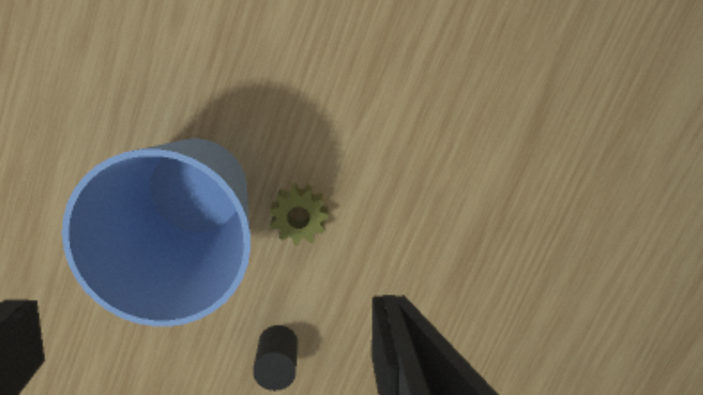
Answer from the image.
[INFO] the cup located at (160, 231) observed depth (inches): 14
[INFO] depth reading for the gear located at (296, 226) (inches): 14
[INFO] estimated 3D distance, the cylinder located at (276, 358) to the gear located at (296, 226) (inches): 3
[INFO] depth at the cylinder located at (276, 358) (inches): 14
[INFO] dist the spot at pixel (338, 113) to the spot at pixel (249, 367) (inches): 7
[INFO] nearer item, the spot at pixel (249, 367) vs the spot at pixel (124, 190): spot at pixel (124, 190)
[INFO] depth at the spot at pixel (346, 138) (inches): 14
